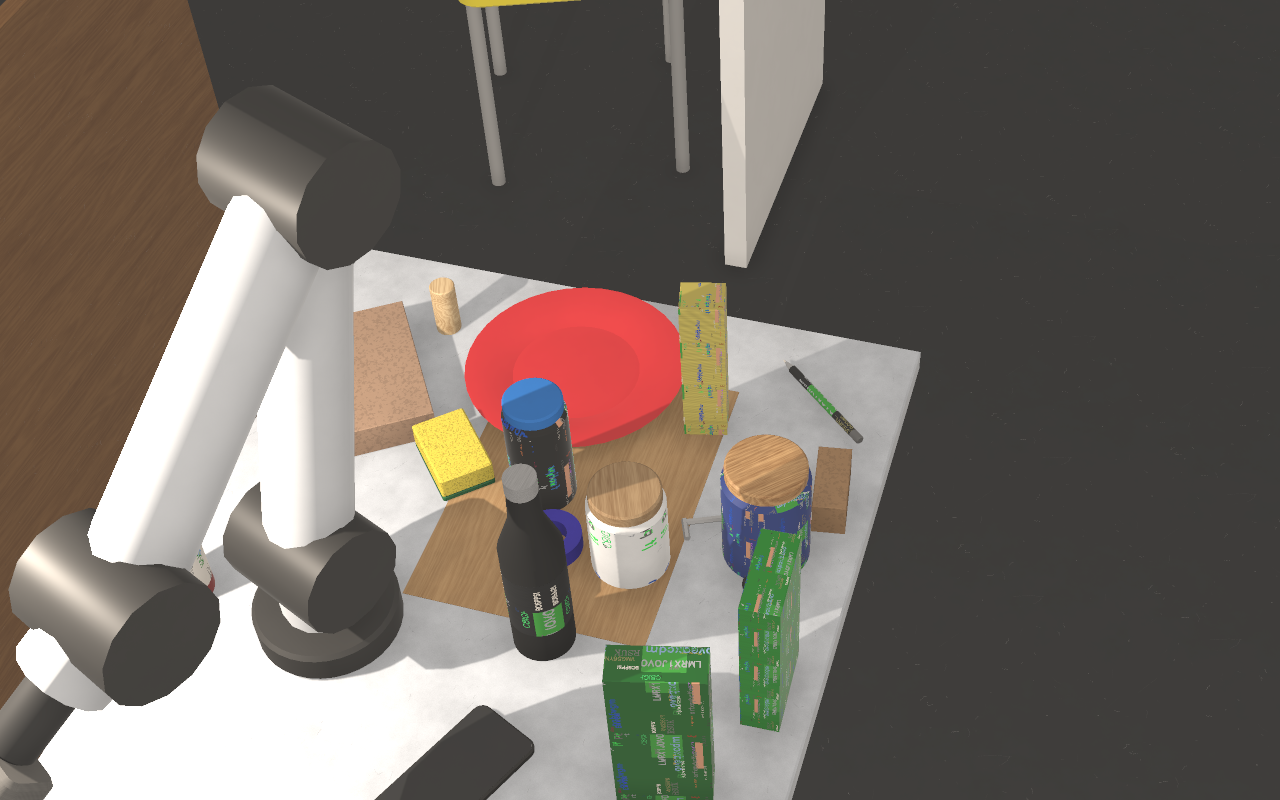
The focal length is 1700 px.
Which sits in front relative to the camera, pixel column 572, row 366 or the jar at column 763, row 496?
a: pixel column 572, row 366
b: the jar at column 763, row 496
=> b: the jar at column 763, row 496
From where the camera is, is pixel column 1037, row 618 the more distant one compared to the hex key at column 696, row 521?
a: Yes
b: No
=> a: Yes
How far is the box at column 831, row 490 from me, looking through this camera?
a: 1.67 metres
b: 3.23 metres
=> a: 1.67 metres
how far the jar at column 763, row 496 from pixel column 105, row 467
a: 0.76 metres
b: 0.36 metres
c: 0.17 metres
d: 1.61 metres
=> a: 0.76 metres
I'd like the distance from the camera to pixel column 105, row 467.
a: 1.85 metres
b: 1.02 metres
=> a: 1.85 metres
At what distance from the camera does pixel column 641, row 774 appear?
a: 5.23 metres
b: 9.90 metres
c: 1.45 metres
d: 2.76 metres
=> c: 1.45 metres
